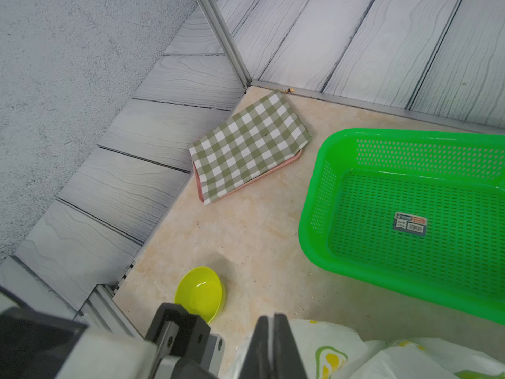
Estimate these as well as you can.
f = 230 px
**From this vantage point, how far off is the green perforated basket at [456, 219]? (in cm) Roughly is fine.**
42 centimetres.

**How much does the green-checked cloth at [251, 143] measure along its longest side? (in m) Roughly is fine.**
0.31 metres.

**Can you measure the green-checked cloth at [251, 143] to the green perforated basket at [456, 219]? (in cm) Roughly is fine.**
48 centimetres.

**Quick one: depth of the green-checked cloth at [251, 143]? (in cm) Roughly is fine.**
64 centimetres.

